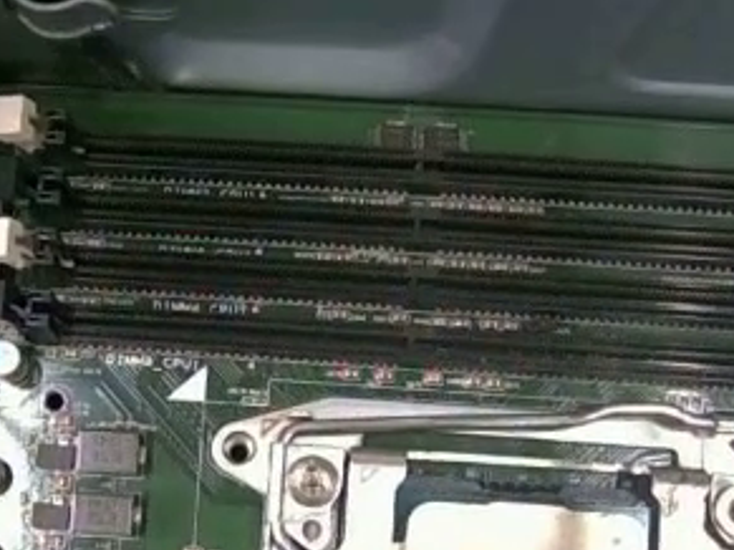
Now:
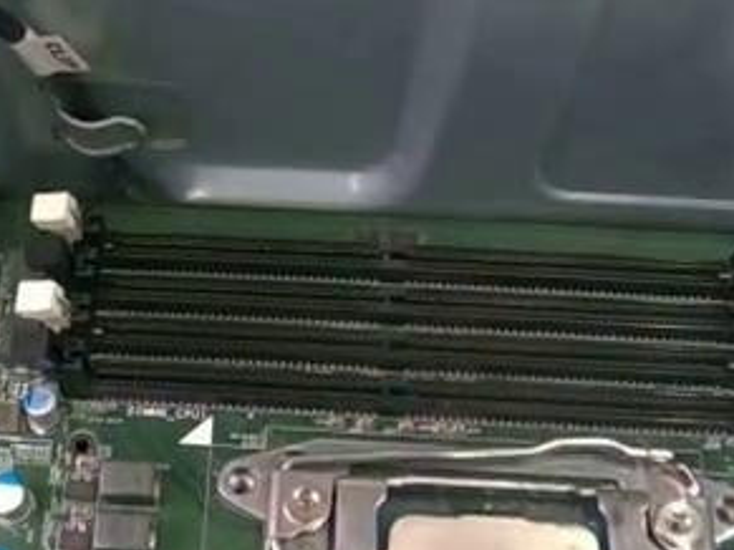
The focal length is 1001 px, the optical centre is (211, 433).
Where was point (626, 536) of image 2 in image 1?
[680, 526]
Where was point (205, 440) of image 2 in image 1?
[198, 395]
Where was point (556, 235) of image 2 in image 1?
[630, 134]
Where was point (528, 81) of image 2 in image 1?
out of view
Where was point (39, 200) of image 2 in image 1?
out of view
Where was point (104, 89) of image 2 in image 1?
out of view
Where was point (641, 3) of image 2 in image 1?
out of view
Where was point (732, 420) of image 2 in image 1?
out of view
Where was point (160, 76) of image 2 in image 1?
out of view
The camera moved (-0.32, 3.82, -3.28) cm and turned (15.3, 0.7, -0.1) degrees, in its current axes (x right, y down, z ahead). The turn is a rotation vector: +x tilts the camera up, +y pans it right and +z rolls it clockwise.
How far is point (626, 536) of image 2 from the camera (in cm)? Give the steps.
Same point in image 1: (680, 526)
Lens distortion: small
With the camera's turn undone = (680, 526) rotated by (-15.3, -0.7, 0.1) degrees = (694, 809)
Parallax in y = 809 - 536 = 273 px
Pixels from centre = 809 - 433 = 376 px
Depth = (focal length × move down - pixels from centre × move ahead) / parallax = (1001 × 3.82 - 376 × (-3.28)) / 273 = (3823.82 - (-1233.28)) / 273 = 5057.1 / 273 = 18.5 cm
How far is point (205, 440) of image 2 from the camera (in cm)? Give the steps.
Same point in image 1: (198, 395)
Lens distortion: small
With the camera's turn undone = (198, 395) rotated by (-15.3, -0.7, 0.1) degrees = (185, 666)
Parallax in y = 666 - 440 = 226 px
Pixels from centre = 666 - 433 = 233 px
Depth = (focal length × move down - pixels from centre × move ahead) / parallax = (1001 × 3.82 - 233 × (-3.28)) / 226 = (3823.82 - (-764.24)) / 226 = 4588.06 / 226 = 20.3 cm
